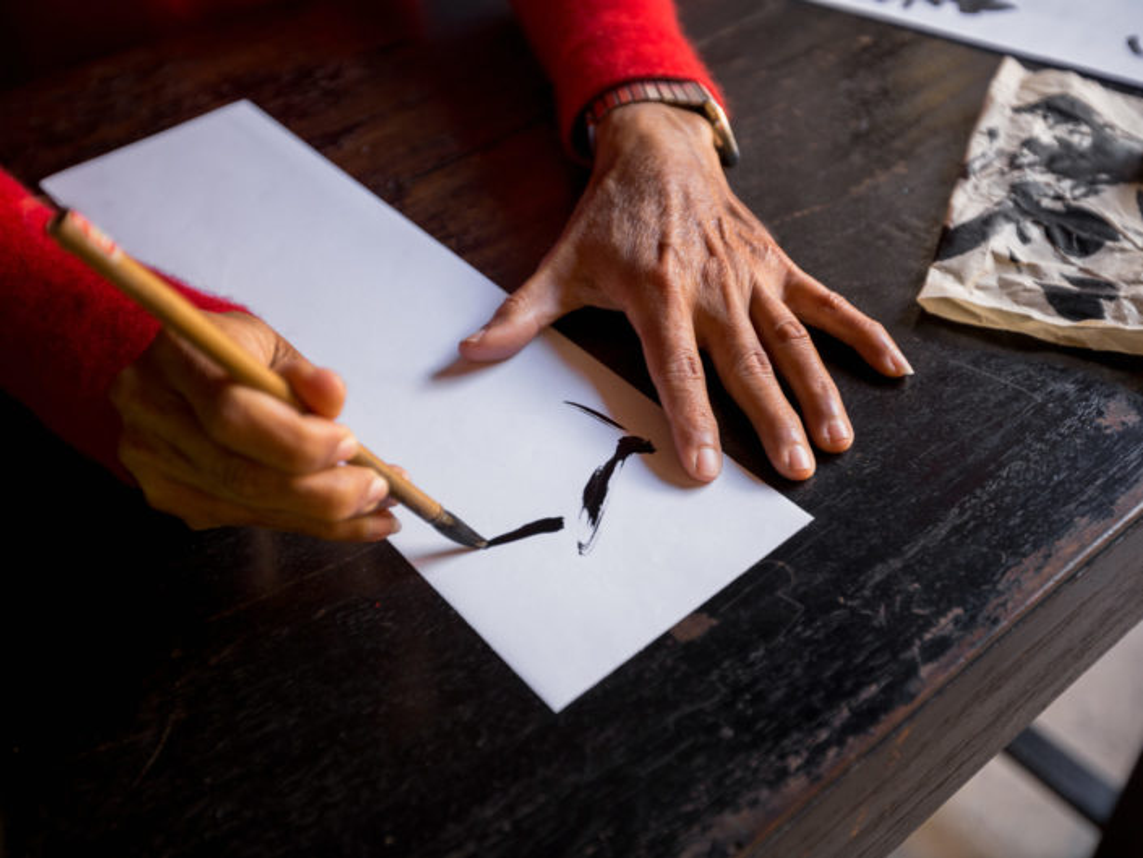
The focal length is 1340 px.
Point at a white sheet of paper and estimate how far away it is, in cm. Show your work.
Location: (445, 407)
Edges: (140, 141), (691, 609)
Apparent span = sqrt((691 - 140)**2 + (609 - 141)**2) = 723 px
Real span ~ 34.1 cm
Distance = focal length * real span / apparent span = 1340 * 34.1 / 723 = 63.2 cm
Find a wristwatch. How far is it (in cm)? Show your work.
Location: (672, 98)
Edges: (597, 98), (728, 122)
Apparent span = sqrt((728 - 597)**2 + (122 - 98)**2) = 133 px
Real span ~ 7.6 cm
Distance = focal length * real span / apparent span = 1340 * 7.6 / 133 = 76.6 cm
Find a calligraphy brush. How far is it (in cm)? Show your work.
Location: (229, 352)
Edges: (54, 219), (485, 547)
Apparent span = sqrt((485 - 54)**2 + (547 - 219)**2) = 542 px
Real span ~ 18.4 cm
Distance = focal length * real span / apparent span = 1340 * 18.4 / 542 = 45.5 cm
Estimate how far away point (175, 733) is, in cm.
51.6
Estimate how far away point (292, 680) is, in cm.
53.0
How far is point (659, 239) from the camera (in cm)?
68.3
